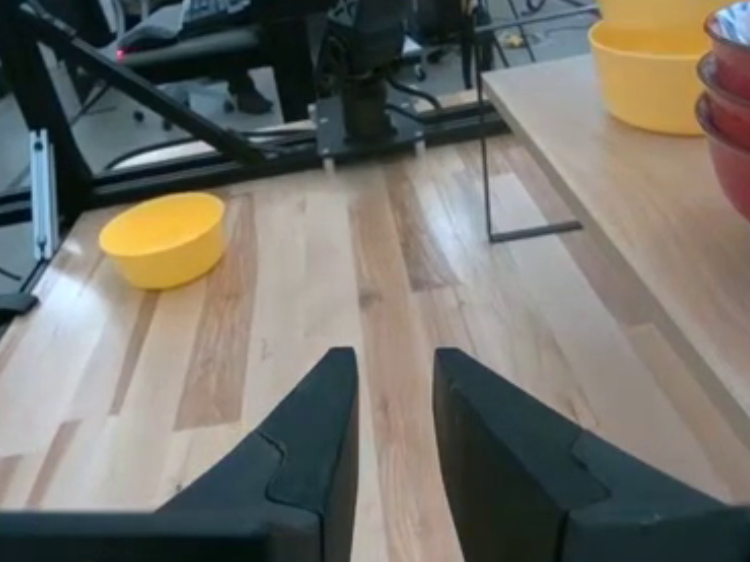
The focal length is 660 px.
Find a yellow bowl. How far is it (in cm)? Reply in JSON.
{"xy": [163, 240], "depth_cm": 63.7}
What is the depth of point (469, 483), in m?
0.086
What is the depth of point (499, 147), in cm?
73.8
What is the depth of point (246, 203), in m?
0.731
